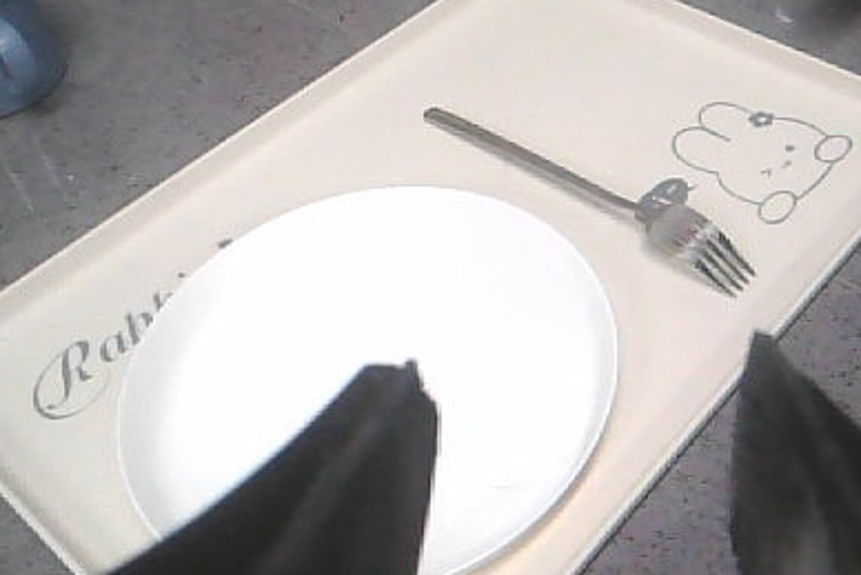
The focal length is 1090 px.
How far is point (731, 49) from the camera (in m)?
0.555
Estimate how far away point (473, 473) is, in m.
0.387
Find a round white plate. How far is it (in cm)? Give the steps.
Position in the image: (451, 280)
Endpoints: (150, 330), (604, 422)
Size in pixels = √((604 - 150)² + (422 - 330)²) = 463 px
True size ≈ 17.9 cm
Depth = focal length × true size / size in pixels = 1090 × 17.9 / 463 = 42.1 cm
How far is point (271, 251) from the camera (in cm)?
45.3
